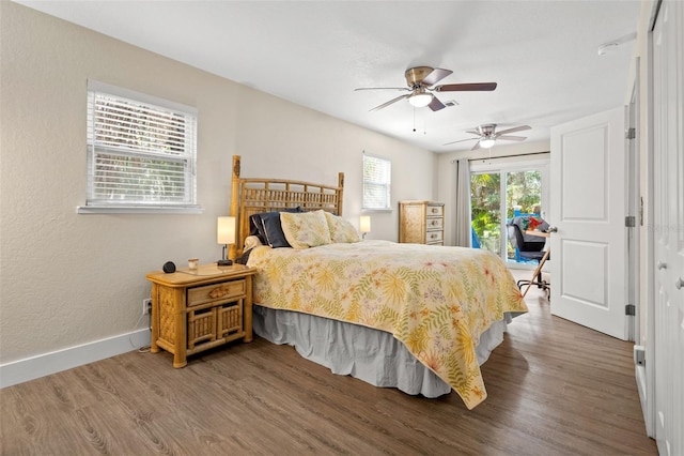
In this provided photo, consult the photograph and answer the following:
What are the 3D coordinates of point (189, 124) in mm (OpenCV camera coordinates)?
(-1448, -980, 3127)

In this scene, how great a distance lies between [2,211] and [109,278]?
2.58ft

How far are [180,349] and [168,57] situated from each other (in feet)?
8.22

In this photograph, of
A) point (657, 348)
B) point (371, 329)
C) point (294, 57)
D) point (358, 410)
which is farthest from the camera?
point (294, 57)

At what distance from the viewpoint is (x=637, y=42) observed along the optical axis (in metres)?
2.41

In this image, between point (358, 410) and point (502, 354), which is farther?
point (502, 354)

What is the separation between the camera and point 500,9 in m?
2.23

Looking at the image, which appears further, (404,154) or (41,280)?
(404,154)

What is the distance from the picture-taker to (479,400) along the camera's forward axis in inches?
69.3

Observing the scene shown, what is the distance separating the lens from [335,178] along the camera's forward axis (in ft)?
15.5

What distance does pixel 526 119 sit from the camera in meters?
4.71

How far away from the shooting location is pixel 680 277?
0.94 meters

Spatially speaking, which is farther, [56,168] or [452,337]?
[56,168]

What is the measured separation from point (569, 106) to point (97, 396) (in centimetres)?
555

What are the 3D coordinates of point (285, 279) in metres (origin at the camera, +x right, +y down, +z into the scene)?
(-0.47, 0.44, 2.78)

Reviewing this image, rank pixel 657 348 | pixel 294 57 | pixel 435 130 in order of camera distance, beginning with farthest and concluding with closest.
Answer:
pixel 435 130, pixel 294 57, pixel 657 348

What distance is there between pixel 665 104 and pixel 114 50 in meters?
3.46

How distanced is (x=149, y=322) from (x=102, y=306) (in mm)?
401

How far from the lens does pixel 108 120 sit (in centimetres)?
262

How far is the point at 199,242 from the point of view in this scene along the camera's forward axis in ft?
10.5

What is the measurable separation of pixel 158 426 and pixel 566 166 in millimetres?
4140

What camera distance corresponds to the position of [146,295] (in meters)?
2.85

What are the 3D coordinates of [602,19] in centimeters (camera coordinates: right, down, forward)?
(185, -148, 234)
